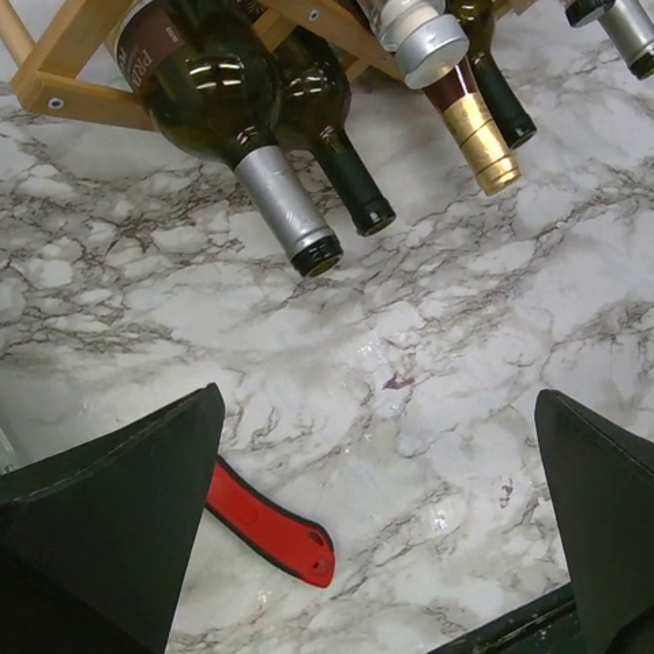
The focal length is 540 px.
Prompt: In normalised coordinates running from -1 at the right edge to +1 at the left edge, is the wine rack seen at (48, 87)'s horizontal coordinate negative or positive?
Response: positive

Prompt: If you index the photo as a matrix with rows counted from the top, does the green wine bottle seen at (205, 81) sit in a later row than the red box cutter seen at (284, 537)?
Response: no

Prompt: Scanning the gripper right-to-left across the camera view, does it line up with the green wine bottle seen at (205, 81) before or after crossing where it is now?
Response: after

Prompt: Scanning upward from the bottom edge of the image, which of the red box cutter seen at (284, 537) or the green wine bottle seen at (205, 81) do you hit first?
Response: the red box cutter

